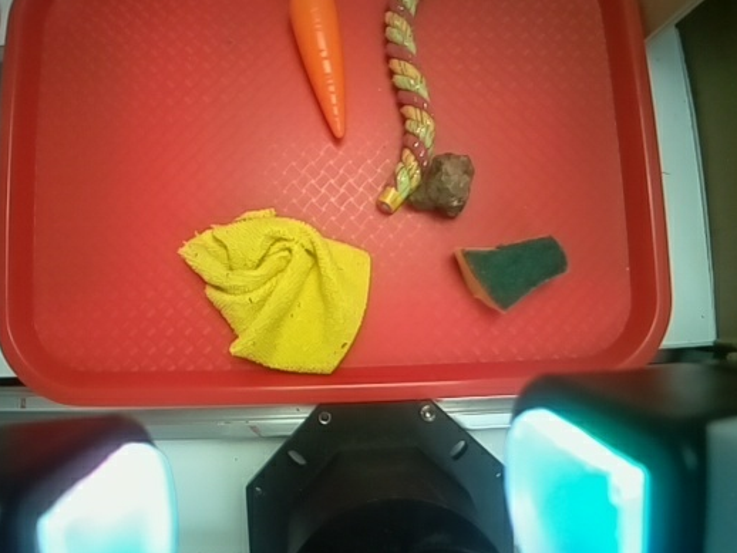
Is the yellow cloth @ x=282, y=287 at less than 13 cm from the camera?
nope
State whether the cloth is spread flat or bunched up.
Bunched up
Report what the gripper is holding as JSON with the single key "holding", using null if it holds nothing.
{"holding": null}
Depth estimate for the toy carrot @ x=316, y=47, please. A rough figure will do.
28 cm
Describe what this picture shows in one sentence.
A red tray holds a crumpled yellow cloth, an orange carrot-shaped object, a twisted multicoloured rope-like stick, a brown rock-like lump and a green and orange sponge piece, with a black gripper at the bottom edge.
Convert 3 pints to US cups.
6 US cups (for US pints)
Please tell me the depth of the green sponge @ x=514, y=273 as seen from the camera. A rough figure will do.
27 cm
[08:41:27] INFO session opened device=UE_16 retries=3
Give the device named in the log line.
UE_16
